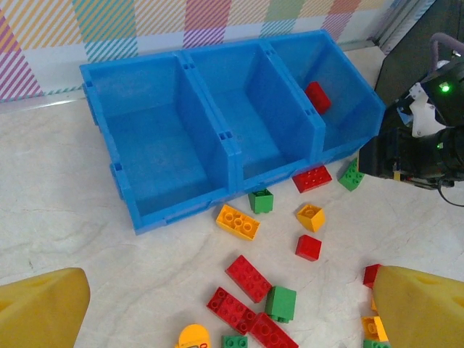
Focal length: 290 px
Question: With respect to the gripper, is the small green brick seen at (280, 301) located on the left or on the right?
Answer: right

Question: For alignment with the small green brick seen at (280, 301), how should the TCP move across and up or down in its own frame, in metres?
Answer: right: 0.073 metres, down: 0.256 metres

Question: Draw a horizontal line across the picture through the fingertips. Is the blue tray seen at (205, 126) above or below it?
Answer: above

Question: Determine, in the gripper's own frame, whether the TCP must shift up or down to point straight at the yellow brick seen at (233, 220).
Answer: down

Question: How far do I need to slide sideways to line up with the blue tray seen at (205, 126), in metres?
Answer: left: 0.033 metres

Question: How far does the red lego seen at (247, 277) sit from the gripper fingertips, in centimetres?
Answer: roughly 33.6 centimetres

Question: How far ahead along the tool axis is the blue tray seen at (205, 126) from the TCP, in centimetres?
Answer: roughly 34.3 centimetres

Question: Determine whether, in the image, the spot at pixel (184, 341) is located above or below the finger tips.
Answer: below

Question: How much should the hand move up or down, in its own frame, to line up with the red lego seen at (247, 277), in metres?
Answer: down: 0.239 metres

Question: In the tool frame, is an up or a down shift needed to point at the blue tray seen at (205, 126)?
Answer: down

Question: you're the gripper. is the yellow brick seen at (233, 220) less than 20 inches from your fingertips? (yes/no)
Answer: yes

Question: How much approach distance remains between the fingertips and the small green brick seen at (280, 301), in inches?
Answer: roughly 8.2 inches

